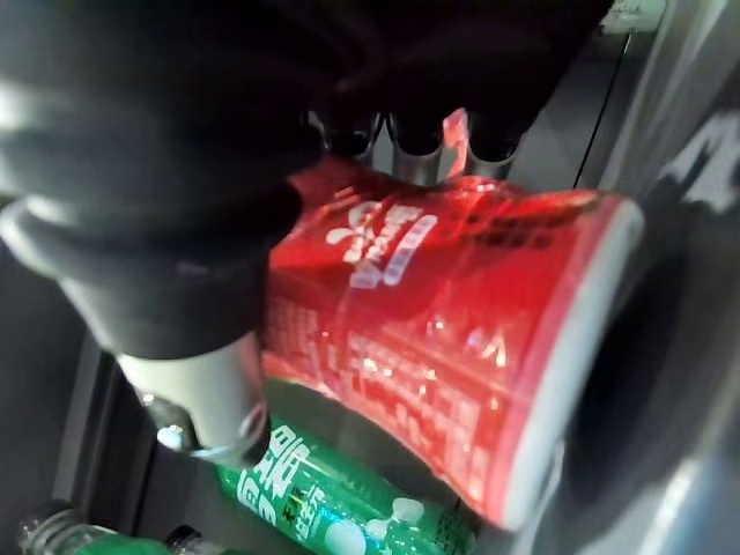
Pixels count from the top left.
(1) How far away does the surface at (708,22) sit from the point where this was shot? Tell me briefly.
Solution: Looks like 9.4 centimetres.
(2) the depth at the surface at (364,327)? Tell me briefly.
Solution: Maybe 7.2 centimetres.
(3) What's farther from the viewpoint: the surface at (716,19) or the red chips can located at (441,337)? Answer in a sentence.
Solution: The surface at (716,19) sits farther back.
(4) Taking depth into account, what's the distance between the surface at (143,204) and the red chips can located at (441,337)? Tell me briefly.
Solution: Approximately 5.1 centimetres.
(5) 10 centimetres — is the surface at (597,409) closer than that to the camera?
Solution: Yes.
(6) whats closer to the camera the surface at (516,491) or the surface at (280,276)
Answer in a sentence.
Solution: The surface at (516,491) is nearer the lens.
(7) What's the distance to the surface at (143,204) from the camera position? Answer in a sentence.
Solution: The camera is 4.4 centimetres from the surface at (143,204).
(8) how far the surface at (708,22) from the surface at (516,491)
Tell me briefly.
Solution: Looks like 13.5 centimetres.
